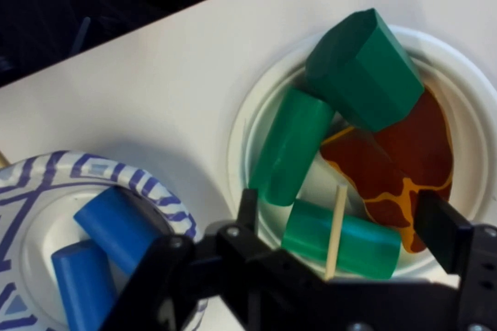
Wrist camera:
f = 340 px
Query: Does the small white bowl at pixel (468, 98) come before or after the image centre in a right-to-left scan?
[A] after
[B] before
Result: B
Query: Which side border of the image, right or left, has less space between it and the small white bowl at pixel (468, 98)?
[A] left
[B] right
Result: B
